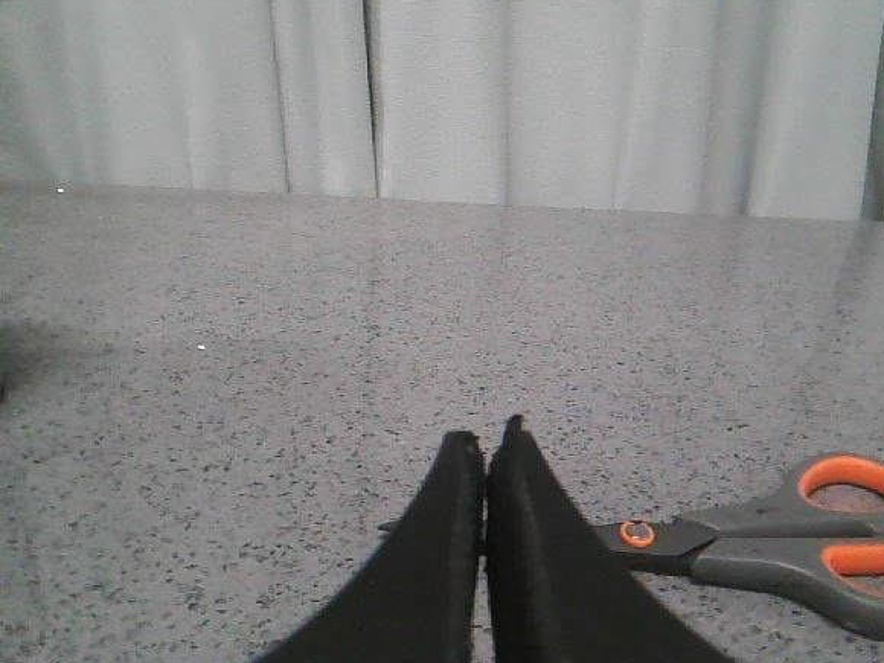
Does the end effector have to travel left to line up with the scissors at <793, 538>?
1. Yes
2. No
2
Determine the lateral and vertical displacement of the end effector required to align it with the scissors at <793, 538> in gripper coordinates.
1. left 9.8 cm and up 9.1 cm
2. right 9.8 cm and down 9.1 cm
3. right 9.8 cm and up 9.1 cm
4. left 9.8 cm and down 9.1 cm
2
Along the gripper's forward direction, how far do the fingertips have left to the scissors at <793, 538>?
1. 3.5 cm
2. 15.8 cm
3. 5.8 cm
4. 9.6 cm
4
